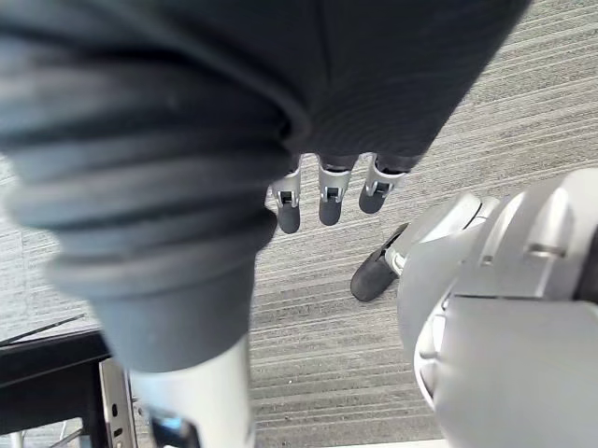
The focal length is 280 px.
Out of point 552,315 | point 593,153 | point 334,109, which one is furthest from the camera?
point 593,153

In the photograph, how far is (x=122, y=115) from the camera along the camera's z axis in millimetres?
44

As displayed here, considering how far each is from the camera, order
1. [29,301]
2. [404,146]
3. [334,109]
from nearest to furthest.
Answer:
1. [334,109]
2. [404,146]
3. [29,301]

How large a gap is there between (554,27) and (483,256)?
28.14 inches

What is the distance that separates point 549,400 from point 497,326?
0.72 inches

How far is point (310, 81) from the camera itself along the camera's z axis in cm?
6.4

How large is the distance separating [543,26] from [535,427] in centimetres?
75.1

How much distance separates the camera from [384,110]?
0.080m

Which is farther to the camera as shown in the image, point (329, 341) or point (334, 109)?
point (329, 341)

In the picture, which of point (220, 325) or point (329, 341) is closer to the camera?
point (220, 325)

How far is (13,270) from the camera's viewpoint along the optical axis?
83.6cm

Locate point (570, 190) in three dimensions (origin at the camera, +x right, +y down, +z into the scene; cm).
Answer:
(8.4, -1.4, 8.4)

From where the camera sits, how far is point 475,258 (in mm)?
98

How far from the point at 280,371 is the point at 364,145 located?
2.100 feet

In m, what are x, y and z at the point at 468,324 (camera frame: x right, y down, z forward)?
(0.054, 0.027, 0.086)

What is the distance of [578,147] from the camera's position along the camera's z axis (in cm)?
49.3

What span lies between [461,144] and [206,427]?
62.1 centimetres

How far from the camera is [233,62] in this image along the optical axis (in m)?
0.051

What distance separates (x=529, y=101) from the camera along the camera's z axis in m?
0.515

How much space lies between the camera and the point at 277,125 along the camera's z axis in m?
0.066

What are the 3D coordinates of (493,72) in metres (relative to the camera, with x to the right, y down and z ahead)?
(0.384, -0.312, 0.531)

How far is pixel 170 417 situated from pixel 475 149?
632 mm

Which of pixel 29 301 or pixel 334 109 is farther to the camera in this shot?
pixel 29 301
